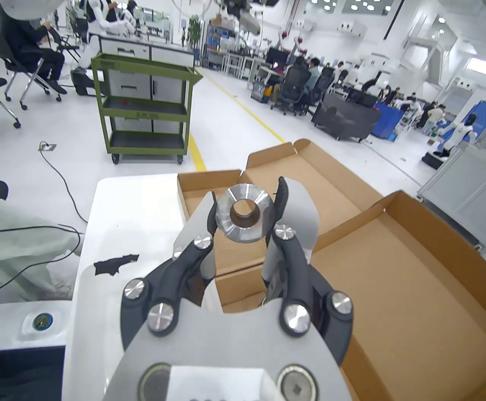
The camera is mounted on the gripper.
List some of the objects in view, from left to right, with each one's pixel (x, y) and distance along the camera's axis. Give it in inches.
- black office chair: [79, 26]; 107.6 in
- black tape piece: [111, 266]; 11.2 in
- green utility cart: [144, 105]; 54.7 in
- green potted plant: [193, 37]; 173.9 in
- computer monitor: [277, 59]; 141.2 in
- black office chair: [291, 93]; 132.3 in
- black office chair: [319, 90]; 129.5 in
- brown cardboard box: [338, 195]; 19.2 in
- computer monitor: [362, 98]; 108.8 in

